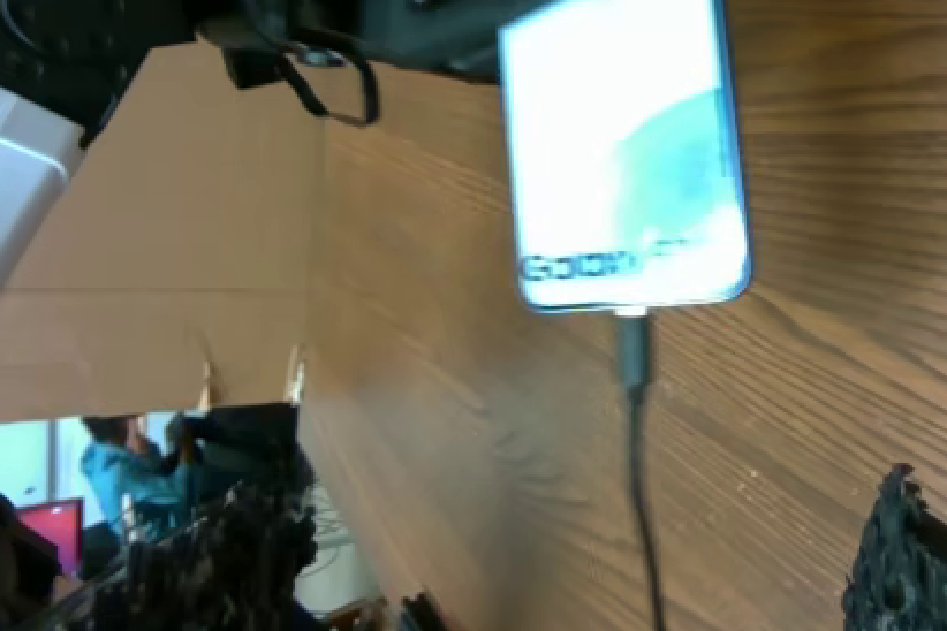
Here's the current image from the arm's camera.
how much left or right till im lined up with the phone 0.8 cm right
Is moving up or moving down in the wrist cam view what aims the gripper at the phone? up
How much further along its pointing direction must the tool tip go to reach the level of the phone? approximately 12.7 cm
